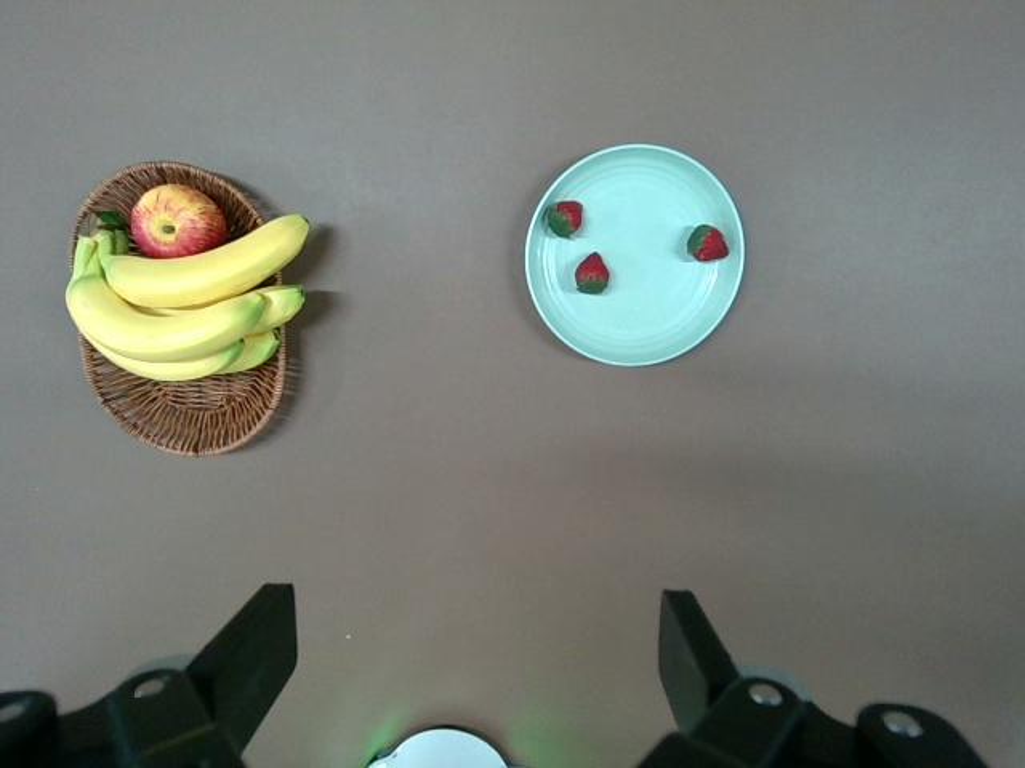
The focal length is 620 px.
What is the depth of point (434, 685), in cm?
69.7
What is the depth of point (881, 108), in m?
0.55
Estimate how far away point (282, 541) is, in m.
0.67
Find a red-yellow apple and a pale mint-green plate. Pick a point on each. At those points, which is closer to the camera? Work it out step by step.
Red-yellow apple: pixel (178, 220), depth ≈ 53.2 cm
Pale mint-green plate: pixel (641, 319), depth ≈ 59.3 cm
Comparison: 53.2 < 59.3
Answer: red-yellow apple
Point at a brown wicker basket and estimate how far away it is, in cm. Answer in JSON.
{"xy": [184, 416], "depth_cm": 62.9}
